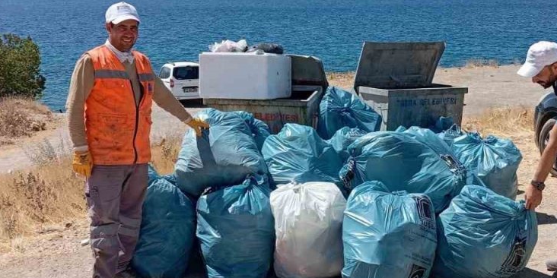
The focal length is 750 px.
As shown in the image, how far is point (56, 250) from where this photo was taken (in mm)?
6074

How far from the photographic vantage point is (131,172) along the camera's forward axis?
16.1 ft

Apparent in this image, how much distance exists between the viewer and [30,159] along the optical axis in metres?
12.5

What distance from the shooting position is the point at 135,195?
4976mm

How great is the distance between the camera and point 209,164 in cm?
533

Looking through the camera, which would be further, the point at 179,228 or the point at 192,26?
the point at 192,26

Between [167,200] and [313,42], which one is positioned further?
[313,42]

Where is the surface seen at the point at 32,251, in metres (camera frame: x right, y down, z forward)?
(-1.92, 0.88, 6.09)

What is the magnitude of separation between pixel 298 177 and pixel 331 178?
0.24 m

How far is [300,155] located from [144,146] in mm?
1190

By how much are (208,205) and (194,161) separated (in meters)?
0.38

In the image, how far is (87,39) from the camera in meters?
62.1

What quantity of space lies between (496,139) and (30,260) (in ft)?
12.7

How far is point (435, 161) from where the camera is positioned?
5.43 m

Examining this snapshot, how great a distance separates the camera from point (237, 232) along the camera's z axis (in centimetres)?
498

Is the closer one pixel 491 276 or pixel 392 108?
pixel 491 276

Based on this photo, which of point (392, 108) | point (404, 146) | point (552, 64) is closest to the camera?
point (552, 64)

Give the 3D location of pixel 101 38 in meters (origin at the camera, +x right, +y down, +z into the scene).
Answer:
(-14.21, -8.15, 62.58)

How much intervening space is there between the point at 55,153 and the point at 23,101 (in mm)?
9953

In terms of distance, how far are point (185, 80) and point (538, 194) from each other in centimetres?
1769

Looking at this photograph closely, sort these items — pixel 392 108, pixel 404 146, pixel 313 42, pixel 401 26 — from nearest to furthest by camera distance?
pixel 404 146, pixel 392 108, pixel 313 42, pixel 401 26

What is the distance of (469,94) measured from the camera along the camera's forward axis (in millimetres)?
17025

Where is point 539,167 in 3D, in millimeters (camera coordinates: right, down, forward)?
(1652, 181, 4623)
